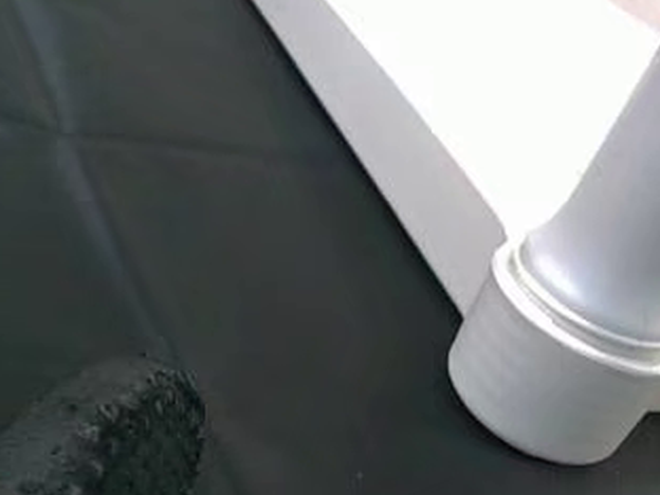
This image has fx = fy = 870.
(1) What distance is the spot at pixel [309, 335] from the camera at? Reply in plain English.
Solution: The depth is 23.6 centimeters.
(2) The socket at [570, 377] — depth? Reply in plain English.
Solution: Estimated at 21.3 centimeters.
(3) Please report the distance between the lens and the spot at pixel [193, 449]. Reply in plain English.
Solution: 10.0 centimeters, roughly.
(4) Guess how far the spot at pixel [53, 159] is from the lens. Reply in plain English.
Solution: Roughly 26.5 centimeters.
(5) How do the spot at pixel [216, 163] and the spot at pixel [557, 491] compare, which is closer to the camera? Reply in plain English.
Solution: The spot at pixel [557, 491] is the nearer one.
